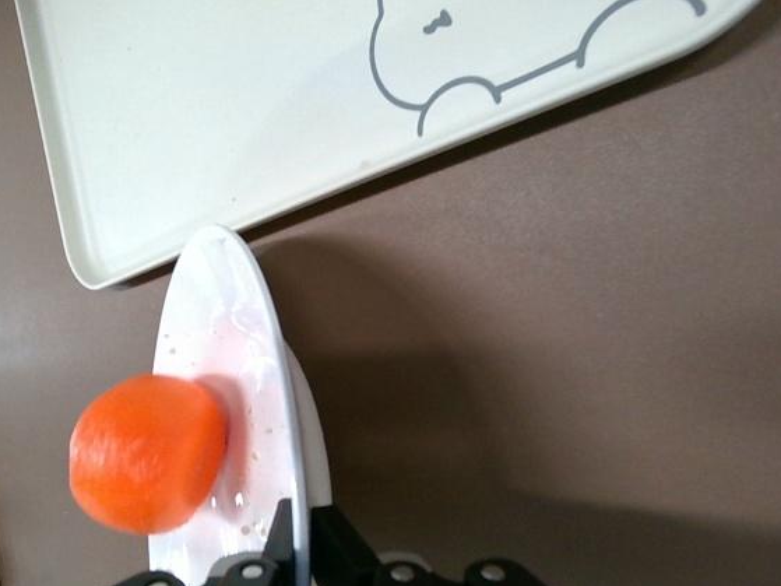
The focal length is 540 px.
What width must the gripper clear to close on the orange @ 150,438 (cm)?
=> I'd say 5.6 cm.
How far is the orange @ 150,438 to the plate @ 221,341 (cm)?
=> Roughly 4.3 cm in a straight line.
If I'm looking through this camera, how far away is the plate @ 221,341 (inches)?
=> Depth: 8.1 in.
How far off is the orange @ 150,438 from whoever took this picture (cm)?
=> Maybe 19.5 cm.
